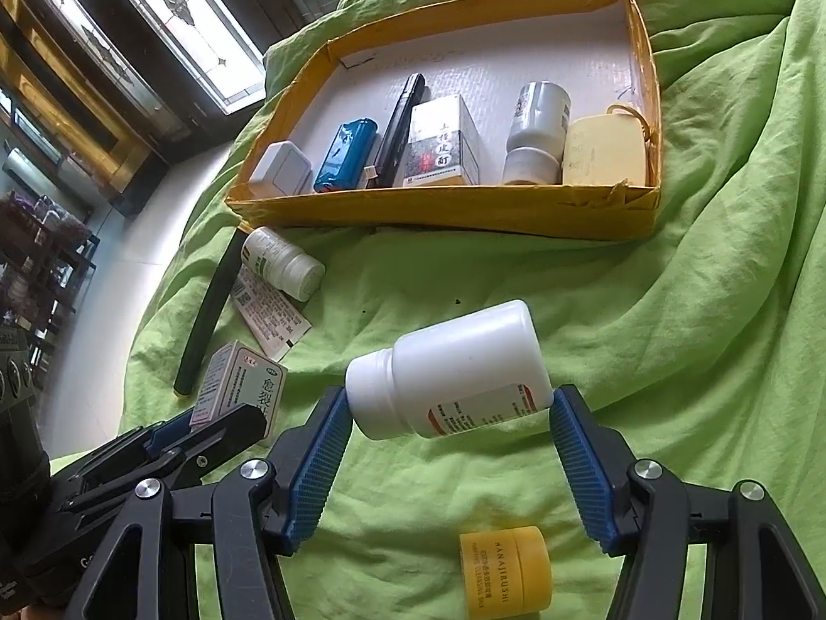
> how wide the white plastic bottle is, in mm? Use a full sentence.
Measured across, the white plastic bottle comes to 32 millimeters.
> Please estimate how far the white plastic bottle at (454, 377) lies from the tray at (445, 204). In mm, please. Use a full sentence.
The vector from the white plastic bottle to the tray has a length of 118 millimeters.
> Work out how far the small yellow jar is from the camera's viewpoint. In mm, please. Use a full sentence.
The distance from the camera to the small yellow jar comes out to 112 millimeters.
